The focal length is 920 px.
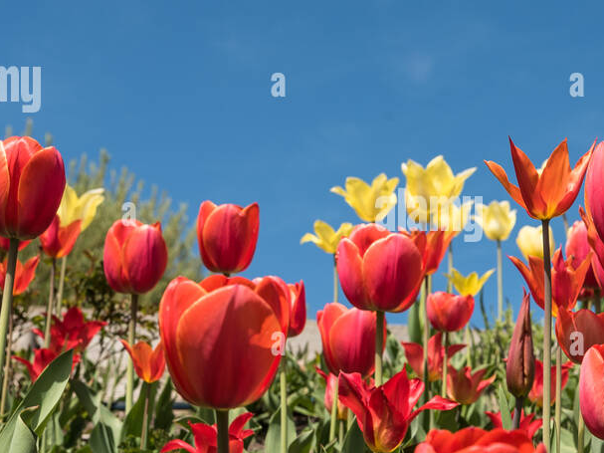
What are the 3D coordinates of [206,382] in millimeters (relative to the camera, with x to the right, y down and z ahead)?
(-117, 195, 1168)

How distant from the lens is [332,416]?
3.10 metres

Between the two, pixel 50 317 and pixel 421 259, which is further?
pixel 50 317

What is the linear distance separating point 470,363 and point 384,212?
1.53 metres

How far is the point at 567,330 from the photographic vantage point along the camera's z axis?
191 cm

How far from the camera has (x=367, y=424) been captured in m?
2.26

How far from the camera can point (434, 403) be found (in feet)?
7.83

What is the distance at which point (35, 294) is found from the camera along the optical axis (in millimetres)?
9081

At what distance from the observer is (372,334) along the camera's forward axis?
2492 mm

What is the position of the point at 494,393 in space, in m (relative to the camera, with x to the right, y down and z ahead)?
(1.01, 0.88, 4.73)

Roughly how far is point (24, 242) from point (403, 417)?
1.01 metres

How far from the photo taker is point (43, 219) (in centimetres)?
220

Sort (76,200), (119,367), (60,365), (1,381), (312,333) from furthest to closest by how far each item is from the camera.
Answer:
(312,333)
(119,367)
(76,200)
(60,365)
(1,381)

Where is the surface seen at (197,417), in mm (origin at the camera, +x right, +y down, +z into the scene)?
(-410, 763, 3734)

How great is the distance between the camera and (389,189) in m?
4.35

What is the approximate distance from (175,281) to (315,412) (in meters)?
3.94

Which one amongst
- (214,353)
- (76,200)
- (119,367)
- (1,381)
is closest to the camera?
(214,353)

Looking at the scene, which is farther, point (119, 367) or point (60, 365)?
point (119, 367)

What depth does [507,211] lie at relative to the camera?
5095 mm

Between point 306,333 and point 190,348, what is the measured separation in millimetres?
8050

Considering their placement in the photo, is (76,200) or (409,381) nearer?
(409,381)

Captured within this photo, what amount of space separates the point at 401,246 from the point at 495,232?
2927mm

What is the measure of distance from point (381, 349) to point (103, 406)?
77.6 inches
